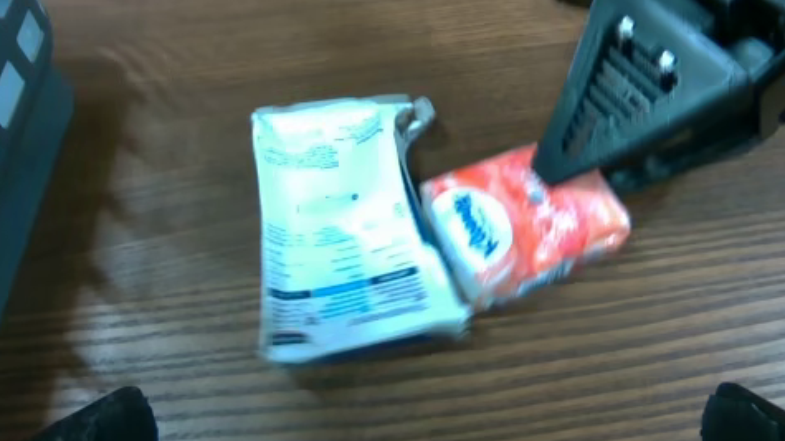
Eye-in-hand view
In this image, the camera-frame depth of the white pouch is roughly 20.3 cm.
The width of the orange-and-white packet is 7.3 cm.
